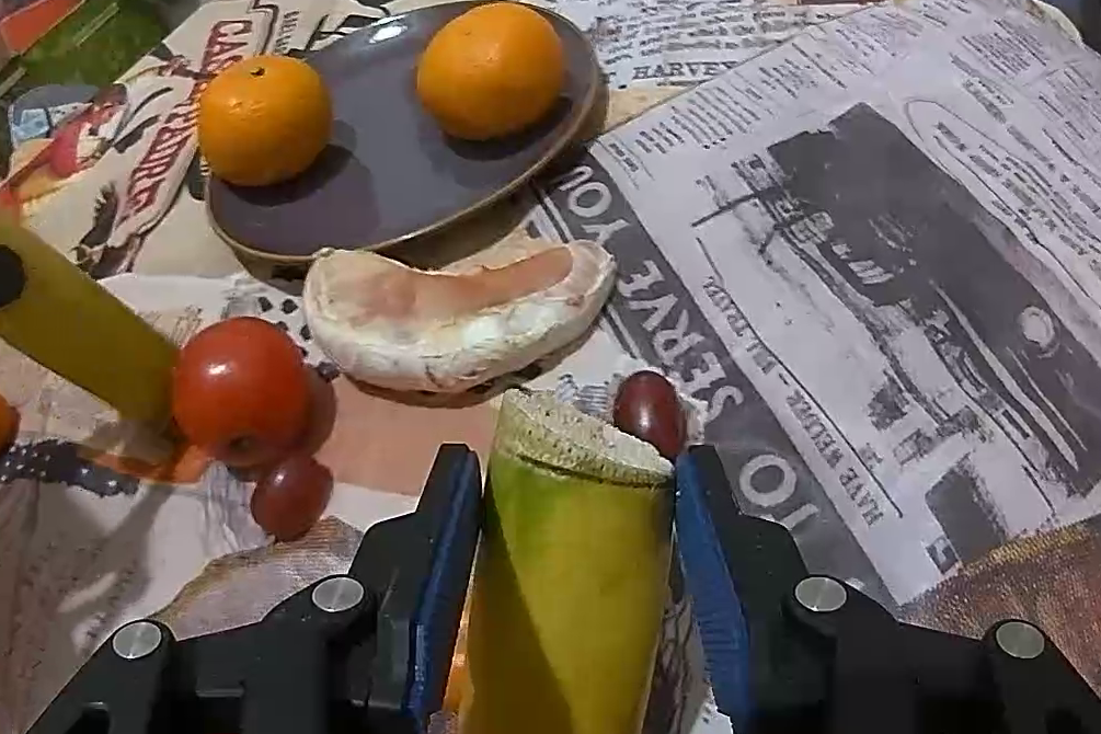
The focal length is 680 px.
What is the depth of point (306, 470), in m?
0.189
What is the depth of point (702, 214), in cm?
23.6
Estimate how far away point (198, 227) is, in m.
0.302
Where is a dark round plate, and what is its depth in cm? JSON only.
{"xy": [386, 179], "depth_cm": 29.2}
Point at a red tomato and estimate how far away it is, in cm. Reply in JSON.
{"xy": [240, 387], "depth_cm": 18.8}
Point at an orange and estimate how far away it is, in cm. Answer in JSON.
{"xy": [490, 70], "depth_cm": 25.5}
